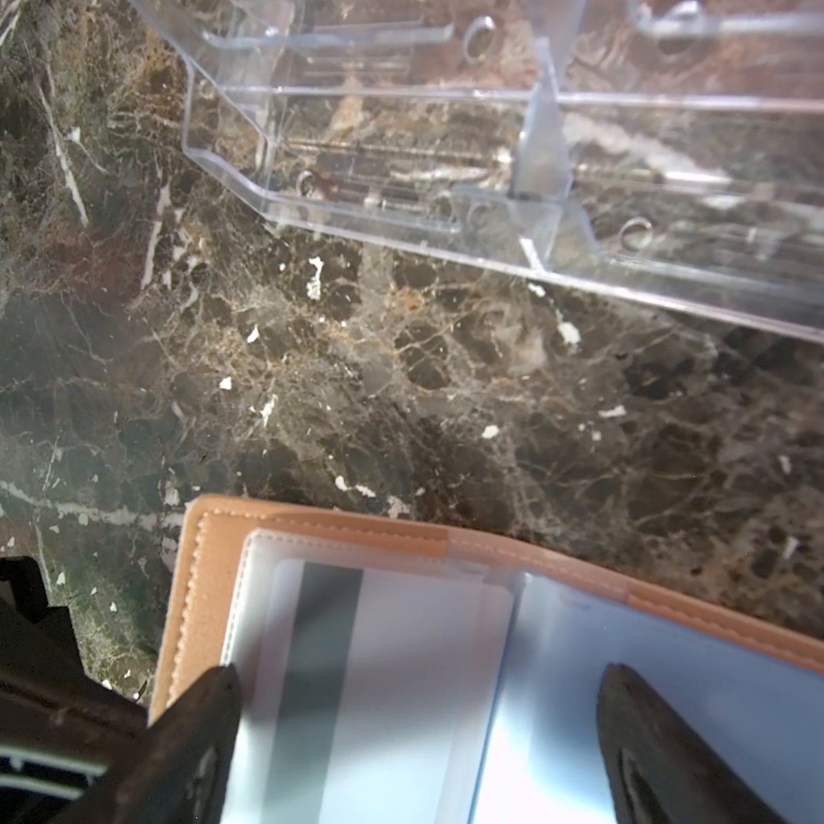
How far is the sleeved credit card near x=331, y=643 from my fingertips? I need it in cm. 1.9 cm
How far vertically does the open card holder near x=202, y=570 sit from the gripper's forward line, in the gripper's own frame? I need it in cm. 1.8 cm up
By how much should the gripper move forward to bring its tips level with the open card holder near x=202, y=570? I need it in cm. 1.4 cm
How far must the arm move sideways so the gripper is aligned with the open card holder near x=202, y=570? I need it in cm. 4.4 cm left
